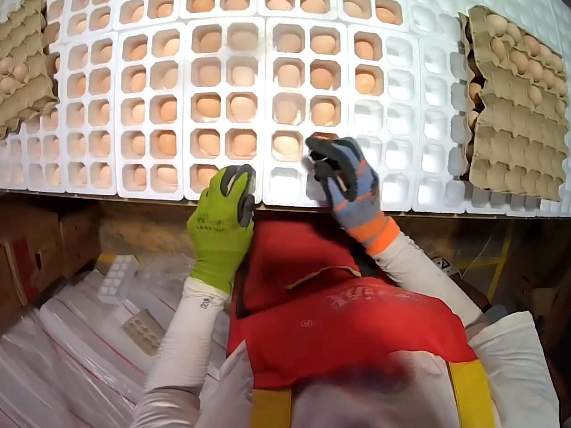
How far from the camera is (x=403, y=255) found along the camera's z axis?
352 millimetres

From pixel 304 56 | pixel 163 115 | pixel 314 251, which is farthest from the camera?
pixel 314 251

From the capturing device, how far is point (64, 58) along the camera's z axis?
35.3 cm

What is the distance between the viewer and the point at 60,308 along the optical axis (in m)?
1.076

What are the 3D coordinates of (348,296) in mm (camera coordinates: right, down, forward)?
(68, 86, 287)

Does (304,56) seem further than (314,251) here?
No

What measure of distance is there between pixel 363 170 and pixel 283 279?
0.215 meters

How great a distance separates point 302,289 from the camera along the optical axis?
402mm

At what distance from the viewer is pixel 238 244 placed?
0.374 meters

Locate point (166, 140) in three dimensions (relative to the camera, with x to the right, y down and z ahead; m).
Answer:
(-0.199, -0.124, 0.441)

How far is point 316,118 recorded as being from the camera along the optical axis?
452mm

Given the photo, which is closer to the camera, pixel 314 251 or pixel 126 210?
pixel 314 251

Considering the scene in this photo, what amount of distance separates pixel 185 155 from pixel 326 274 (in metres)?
0.280

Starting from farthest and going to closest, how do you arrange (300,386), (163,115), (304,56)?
(163,115), (304,56), (300,386)

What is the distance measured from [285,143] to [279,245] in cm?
21.6

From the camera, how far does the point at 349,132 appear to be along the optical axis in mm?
416

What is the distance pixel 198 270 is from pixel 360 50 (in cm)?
42.9

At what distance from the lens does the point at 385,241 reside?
36.7 cm

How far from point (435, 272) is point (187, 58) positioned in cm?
47.8

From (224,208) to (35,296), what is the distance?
1.180 m

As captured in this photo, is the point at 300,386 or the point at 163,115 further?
the point at 163,115

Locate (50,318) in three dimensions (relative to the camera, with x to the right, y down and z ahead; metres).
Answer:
(-1.104, 0.549, 0.973)

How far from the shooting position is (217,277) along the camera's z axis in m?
0.368
